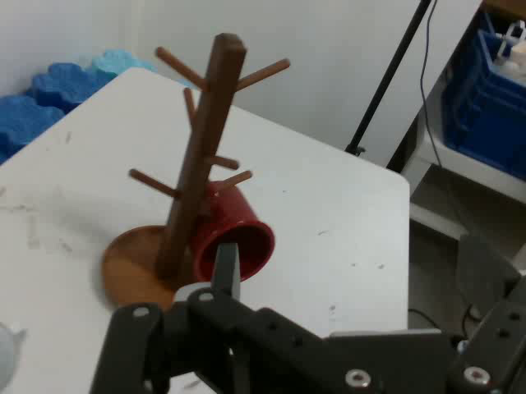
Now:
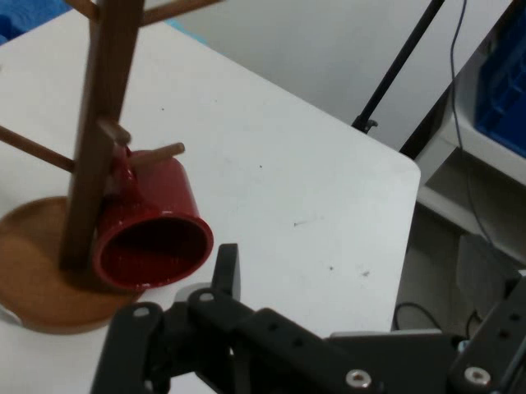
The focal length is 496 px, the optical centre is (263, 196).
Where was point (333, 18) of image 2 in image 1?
[314, 65]
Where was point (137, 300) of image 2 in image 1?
hidden
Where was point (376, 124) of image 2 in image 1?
[363, 150]
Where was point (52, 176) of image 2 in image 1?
[131, 213]
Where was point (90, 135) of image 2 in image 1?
[195, 170]
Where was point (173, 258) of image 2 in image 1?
[241, 261]
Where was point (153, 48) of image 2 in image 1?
[181, 106]
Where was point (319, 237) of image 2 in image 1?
[339, 241]
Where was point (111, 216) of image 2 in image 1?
[204, 229]
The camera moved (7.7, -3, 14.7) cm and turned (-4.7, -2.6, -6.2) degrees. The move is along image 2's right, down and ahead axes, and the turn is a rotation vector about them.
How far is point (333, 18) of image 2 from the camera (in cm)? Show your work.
In image 1: (314, 65)
Lens distortion: small
Corrected for the turn = (314, 65) rotated by (4.7, 2.6, 6.2) degrees = (355, 27)
Disparity in x = 355 - 333 = 22 px
Pixels from centre = 355 - 263 = 92 px
Depth = (focal length * move right - pixels from centre * move ahead) / disparity = (496 * 7.7 - 92 * 14.7) / 22 = (3819.2 - 1352.4) / 22 = 2466.8 / 22 = 112.1 cm
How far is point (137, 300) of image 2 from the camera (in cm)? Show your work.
In image 1: hidden, so can't triangulate
Estimated depth ~ 46.5 cm
